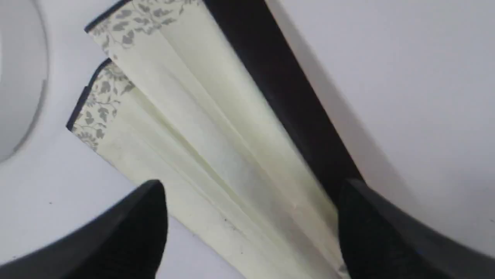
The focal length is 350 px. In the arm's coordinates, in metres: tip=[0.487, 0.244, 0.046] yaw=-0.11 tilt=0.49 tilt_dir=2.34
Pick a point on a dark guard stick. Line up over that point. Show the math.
Dark guard stick: pixel (286, 100)
Where the gripper would land: (293, 176)
Offset right in the image ≈ -0.004 m
Offset up in the image ≈ 0.038 m
Image right, in the arm's axes = (cos(yaw), sin(yaw)) = (cos(-0.11), sin(-0.11)) = (0.994, -0.110)
Image up, in the arm's axes = (-sin(yaw), cos(yaw)) = (0.110, 0.994)
Move = offset right · image right + offset up · image up = -0.004 · (0.994, -0.110) + 0.038 · (0.110, 0.994) = (0.000, 0.038) m
Target = tip + move = (0.487, 0.244) + (0.000, 0.038) = (0.487, 0.282) m
Distance to move = √(0.000² + 0.038²) = 0.038 m
Lined up before the move (within 0.02 m)? 0.038 ≥ 0.02, so no
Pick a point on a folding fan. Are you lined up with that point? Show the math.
Folding fan: pixel (216, 135)
Where the gripper would land: (293, 176)
Offset right in the image ≈ -0.043 m
Offset up in the image ≈ 0.019 m
Image right, in the arm's axes = (cos(yaw), sin(yaw)) = (cos(-0.11), sin(-0.11)) = (0.994, -0.110)
Image up, in the arm's axes = (-sin(yaw), cos(yaw)) = (0.110, 0.994)
Move = offset right · image right + offset up · image up = -0.043 · (0.994, -0.110) + 0.019 · (0.110, 0.994) = (-0.041, 0.024) m
Target = tip + move = (0.487, 0.244) + (-0.041, 0.024) = (0.446, 0.268) m
Distance to move = √((-0.041)² + 0.024²) = 0.048 m
Lined up (within 0.02 m)? 0.048 ≥ 0.02, so no
